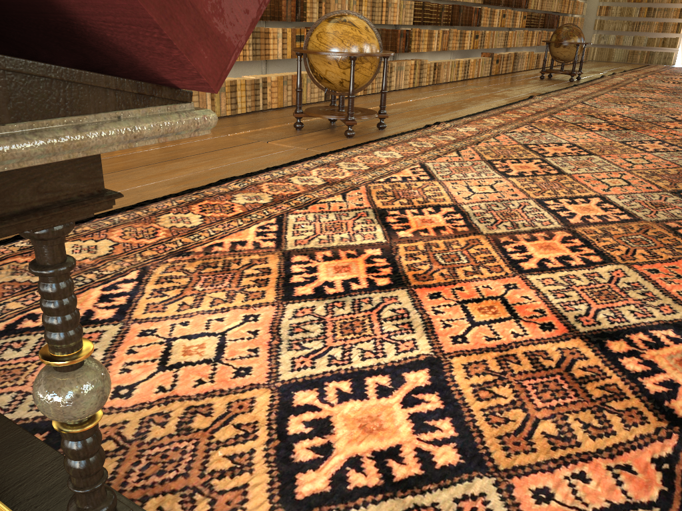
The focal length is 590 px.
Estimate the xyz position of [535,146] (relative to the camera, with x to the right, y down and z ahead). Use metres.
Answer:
(2.32, -1.44, 7.04)

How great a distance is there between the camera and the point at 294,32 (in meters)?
9.63

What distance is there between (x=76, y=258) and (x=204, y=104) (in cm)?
494

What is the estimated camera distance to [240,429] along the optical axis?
6.74ft

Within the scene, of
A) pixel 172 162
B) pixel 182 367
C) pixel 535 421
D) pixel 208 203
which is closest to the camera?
pixel 535 421

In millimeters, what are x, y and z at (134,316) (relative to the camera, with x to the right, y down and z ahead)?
(-974, 231, 2780)

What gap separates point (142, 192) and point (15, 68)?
408 centimetres

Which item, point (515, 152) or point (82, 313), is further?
point (515, 152)

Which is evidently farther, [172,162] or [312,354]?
[172,162]

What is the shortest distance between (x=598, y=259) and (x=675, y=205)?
5.65 feet

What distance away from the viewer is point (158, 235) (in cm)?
378

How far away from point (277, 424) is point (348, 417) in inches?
10.2

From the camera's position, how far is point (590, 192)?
5161mm

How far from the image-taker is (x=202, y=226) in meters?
3.96

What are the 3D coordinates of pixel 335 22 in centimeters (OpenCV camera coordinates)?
(-7, -291, 701)

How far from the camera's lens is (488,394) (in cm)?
230

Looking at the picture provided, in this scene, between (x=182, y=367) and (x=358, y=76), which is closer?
(x=182, y=367)

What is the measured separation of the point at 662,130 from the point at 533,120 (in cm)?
181

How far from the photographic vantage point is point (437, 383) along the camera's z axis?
2.36 metres

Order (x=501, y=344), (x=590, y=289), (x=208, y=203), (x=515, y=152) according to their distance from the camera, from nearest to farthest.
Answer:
(x=501, y=344) < (x=590, y=289) < (x=208, y=203) < (x=515, y=152)

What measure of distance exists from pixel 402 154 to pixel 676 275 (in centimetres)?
337

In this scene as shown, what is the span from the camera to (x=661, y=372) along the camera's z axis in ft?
8.17

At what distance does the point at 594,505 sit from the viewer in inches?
70.4
